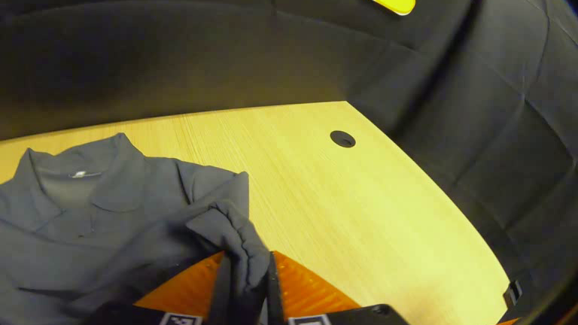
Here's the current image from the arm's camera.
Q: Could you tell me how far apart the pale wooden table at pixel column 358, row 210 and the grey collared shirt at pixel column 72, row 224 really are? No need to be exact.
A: 400mm
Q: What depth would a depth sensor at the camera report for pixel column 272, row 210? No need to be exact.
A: 317mm
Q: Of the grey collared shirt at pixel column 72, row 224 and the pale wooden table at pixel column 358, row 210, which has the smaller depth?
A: The grey collared shirt
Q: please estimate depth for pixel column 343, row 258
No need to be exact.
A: 286mm
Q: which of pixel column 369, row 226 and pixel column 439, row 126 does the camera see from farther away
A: Pixel column 439, row 126
